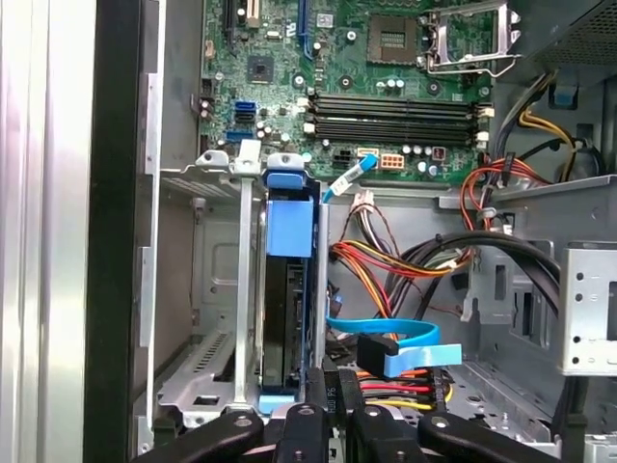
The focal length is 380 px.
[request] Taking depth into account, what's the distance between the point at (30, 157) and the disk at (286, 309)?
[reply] 29.2cm.
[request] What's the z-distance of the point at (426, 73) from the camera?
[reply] 32.0cm.
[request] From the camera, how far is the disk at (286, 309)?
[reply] 18.4cm.
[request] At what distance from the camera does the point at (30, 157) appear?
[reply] 32.8cm.
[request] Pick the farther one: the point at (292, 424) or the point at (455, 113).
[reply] The point at (455, 113).
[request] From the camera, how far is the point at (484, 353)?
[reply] 32.1cm.
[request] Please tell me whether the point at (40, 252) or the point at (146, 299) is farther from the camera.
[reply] The point at (40, 252).
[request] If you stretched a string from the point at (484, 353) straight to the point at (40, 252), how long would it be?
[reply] 39.3cm.
